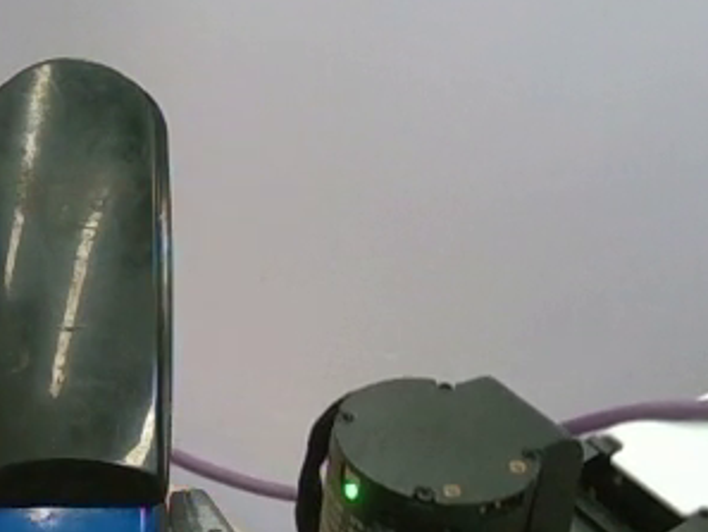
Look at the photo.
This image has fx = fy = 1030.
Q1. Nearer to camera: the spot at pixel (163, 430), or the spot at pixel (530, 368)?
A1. That's the spot at pixel (163, 430).

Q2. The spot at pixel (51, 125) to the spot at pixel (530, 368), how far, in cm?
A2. It comes to 63.6 cm.

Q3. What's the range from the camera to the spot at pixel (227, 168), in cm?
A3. Maybe 79.4 cm.

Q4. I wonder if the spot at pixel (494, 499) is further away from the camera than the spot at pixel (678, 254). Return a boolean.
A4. false

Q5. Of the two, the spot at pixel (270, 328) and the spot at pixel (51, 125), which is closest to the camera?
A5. Looks like the spot at pixel (51, 125).

